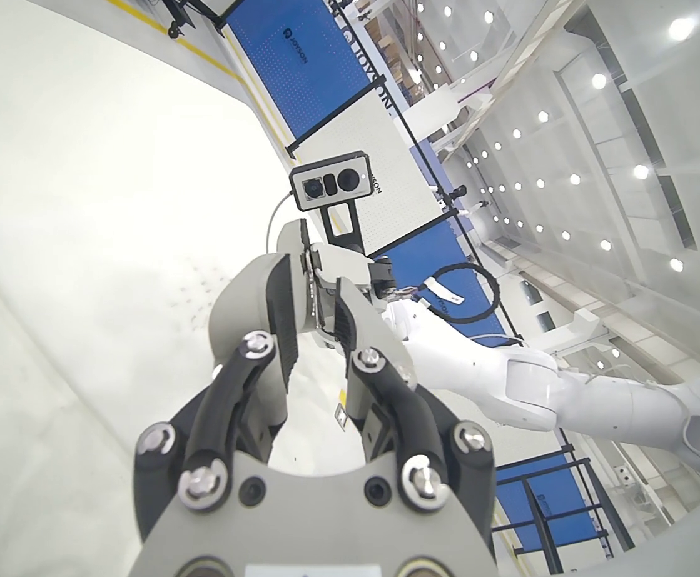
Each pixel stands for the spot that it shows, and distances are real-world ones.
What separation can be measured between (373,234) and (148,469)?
10.510 feet

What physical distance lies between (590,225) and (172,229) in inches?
253.97

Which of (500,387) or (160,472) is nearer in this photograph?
(160,472)

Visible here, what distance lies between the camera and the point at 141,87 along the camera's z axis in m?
0.335

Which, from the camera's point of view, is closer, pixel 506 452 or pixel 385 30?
pixel 506 452

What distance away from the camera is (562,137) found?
466.1 cm

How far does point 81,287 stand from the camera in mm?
192

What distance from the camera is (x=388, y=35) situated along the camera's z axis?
208.65 inches

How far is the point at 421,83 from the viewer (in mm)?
5548

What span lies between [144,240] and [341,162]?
0.636 feet

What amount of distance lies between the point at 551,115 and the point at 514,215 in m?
2.164

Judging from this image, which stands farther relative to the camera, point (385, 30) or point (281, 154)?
point (385, 30)

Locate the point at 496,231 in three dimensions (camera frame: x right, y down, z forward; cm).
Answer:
(311.3, -121.4, 659.2)

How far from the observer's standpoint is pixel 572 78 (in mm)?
3962

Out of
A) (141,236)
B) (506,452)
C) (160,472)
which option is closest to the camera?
(160,472)

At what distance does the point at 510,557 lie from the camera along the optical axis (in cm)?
324.6

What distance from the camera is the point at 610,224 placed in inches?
187.13

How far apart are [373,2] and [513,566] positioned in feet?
27.155

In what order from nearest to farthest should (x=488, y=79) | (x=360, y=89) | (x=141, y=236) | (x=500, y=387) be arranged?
(x=141, y=236) < (x=500, y=387) < (x=360, y=89) < (x=488, y=79)

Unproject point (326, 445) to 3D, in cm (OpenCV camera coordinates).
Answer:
(-3.2, 21.3, 40.3)

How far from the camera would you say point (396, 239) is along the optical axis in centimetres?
317.8

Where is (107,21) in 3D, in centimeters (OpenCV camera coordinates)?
(-130.7, -145.9, 136.5)

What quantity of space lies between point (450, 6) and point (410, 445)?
6609 millimetres
